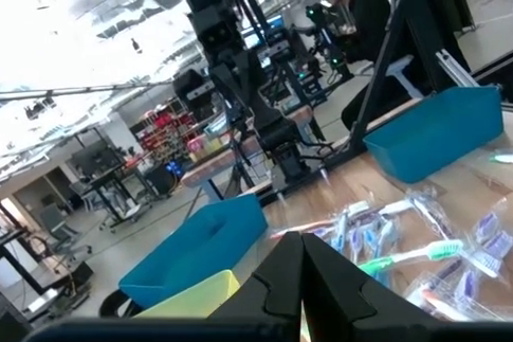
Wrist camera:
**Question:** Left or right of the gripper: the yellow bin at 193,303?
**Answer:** left

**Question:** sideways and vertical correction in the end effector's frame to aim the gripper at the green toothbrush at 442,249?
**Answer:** 6.1 in to the right, 4.4 in down

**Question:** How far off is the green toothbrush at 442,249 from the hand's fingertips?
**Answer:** approx. 11.0 in

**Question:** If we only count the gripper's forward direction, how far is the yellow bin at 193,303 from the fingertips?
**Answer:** approx. 11.4 in

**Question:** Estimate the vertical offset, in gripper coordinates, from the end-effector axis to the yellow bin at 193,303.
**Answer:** 9.6 in down

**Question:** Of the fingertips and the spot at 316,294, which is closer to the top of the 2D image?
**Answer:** the fingertips

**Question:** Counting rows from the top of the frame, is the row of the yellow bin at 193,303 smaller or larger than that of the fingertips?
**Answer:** larger

